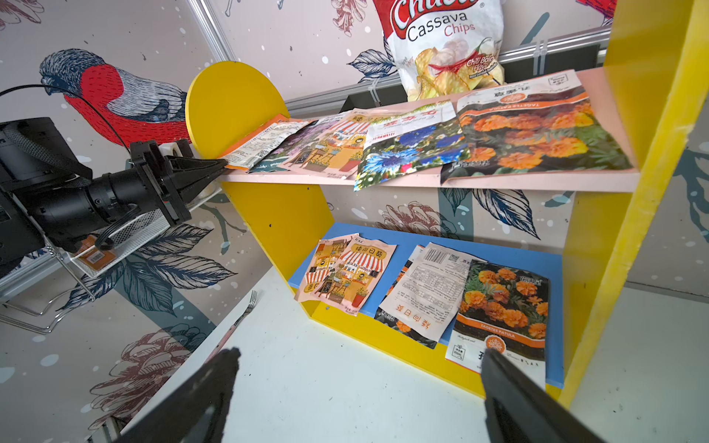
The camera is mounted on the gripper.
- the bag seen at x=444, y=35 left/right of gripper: Right
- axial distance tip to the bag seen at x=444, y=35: 36 centimetres
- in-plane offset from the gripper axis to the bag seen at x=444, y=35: 12 centimetres right, 15 centimetres up
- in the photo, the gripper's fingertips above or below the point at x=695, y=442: Above
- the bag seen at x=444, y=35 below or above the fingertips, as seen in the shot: Above
